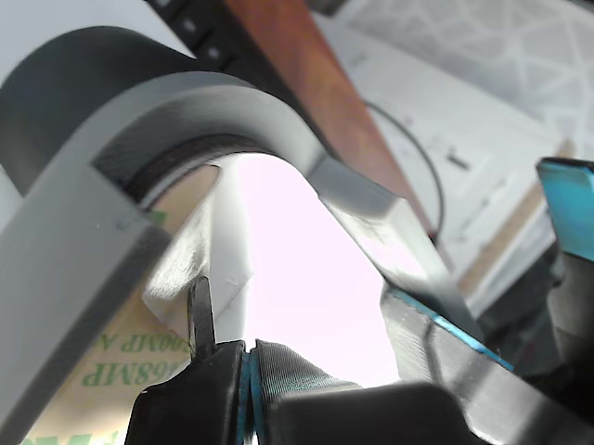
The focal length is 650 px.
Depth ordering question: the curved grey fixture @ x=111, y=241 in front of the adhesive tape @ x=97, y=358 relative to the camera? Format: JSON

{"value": true}

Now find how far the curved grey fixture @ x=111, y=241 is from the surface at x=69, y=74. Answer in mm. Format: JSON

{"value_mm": 51}

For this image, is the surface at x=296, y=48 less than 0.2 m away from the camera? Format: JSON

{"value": false}

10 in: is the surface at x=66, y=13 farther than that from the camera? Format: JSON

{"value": false}

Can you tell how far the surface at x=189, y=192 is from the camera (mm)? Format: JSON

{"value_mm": 104}

